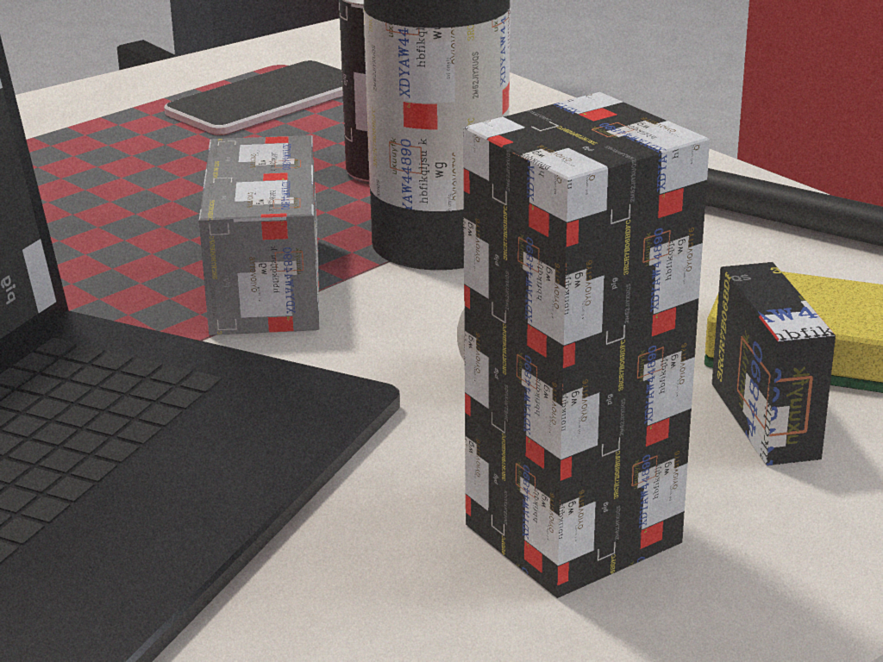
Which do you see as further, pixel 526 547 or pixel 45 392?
pixel 45 392

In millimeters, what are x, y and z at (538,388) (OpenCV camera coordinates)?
(41, 24, 691)

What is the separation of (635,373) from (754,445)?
16.2 centimetres

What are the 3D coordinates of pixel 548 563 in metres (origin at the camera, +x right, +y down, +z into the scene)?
(0.047, 0.102, 0.723)

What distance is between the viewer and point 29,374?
2.899ft

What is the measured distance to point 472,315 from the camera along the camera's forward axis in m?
0.72

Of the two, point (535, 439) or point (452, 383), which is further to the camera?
point (452, 383)

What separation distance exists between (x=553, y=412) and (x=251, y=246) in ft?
0.97

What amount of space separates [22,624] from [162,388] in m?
0.20

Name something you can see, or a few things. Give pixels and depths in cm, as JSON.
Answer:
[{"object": "box", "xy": [773, 363], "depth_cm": 79.6}]

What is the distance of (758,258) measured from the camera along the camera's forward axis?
103.5 cm

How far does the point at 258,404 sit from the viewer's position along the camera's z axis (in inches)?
33.63

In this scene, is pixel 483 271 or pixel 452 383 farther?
pixel 452 383

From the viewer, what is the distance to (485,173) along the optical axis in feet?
2.23

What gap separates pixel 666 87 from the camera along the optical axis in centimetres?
323.1

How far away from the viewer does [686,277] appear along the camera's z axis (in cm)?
69.3

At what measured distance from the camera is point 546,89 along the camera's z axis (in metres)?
1.32

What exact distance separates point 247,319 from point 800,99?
1.64m
